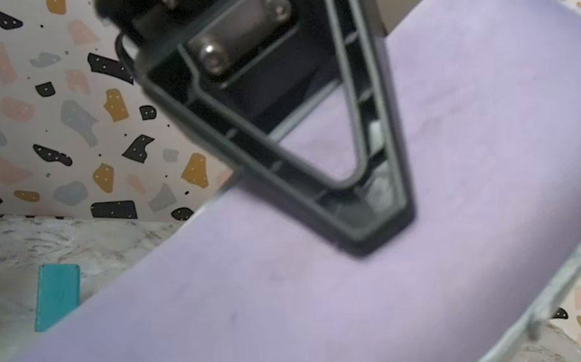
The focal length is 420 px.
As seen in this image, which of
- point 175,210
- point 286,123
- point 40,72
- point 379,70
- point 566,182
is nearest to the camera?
point 566,182

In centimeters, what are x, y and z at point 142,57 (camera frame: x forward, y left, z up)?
(13.5, 3.7, 3.0)

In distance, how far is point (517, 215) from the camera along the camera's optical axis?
0.08 m

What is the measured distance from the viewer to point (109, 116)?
0.70 meters

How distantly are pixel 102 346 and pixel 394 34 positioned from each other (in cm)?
10.2

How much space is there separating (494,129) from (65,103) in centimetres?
67.9

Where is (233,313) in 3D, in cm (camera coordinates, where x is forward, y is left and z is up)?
(9.6, 1.2, -2.7)

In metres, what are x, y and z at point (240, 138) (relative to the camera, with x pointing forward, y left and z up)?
(0.119, 0.011, 0.010)

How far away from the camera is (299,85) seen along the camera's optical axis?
130mm

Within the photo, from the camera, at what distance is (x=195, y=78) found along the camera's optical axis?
0.13m

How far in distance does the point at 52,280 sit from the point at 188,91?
0.38 m

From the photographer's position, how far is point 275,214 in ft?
0.35

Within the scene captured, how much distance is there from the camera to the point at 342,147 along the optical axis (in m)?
0.11

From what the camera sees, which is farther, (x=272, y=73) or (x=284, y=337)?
(x=272, y=73)

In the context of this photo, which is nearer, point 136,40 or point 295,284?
point 295,284

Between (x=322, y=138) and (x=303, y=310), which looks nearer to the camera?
(x=303, y=310)

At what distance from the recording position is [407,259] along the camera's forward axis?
0.273ft

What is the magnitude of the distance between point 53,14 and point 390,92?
64.1 cm

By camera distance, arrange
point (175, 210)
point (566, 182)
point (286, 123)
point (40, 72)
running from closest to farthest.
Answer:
point (566, 182) → point (286, 123) → point (40, 72) → point (175, 210)

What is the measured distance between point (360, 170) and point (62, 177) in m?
0.69

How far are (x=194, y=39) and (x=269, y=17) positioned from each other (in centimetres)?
2.0

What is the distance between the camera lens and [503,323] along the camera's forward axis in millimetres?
74

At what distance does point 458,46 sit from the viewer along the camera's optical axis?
0.10 m
